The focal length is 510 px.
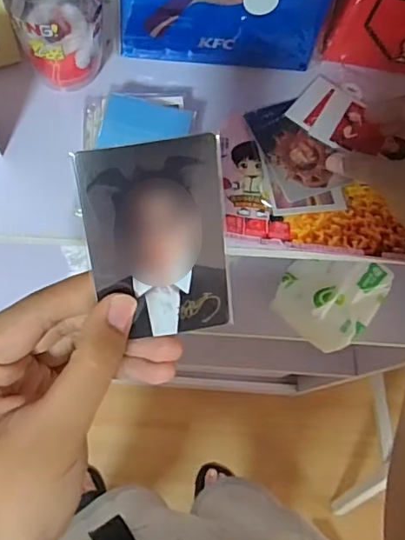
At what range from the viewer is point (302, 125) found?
0.414m

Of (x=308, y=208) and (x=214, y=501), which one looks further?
(x=214, y=501)

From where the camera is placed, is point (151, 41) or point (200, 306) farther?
point (151, 41)

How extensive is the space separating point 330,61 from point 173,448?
1.184 meters

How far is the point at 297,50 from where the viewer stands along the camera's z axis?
413 mm

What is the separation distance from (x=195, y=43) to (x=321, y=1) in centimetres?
9.9

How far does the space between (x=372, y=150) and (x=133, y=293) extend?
0.912 feet

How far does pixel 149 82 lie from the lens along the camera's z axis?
42.4 cm

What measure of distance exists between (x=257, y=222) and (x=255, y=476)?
3.862 ft

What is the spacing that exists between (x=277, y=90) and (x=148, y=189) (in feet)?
0.893

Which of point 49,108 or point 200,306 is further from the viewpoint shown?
point 49,108

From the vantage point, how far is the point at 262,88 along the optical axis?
427 mm

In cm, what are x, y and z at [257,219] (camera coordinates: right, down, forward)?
(4.0, -4.0, 39.3)

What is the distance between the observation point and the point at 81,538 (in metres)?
0.506

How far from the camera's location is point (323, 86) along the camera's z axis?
42.9 centimetres

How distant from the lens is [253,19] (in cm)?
38.8

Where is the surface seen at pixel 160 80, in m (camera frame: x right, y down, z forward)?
(-0.036, -0.166, 0.427)

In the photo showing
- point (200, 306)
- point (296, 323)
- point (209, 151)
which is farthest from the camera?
point (296, 323)

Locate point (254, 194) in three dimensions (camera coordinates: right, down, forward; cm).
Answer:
(3.8, -6.0, 39.9)

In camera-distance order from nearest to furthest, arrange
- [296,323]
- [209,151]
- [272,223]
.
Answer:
[209,151] → [272,223] → [296,323]

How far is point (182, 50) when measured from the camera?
409 millimetres

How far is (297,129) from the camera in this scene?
0.414 metres

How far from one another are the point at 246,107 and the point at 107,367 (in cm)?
28.2
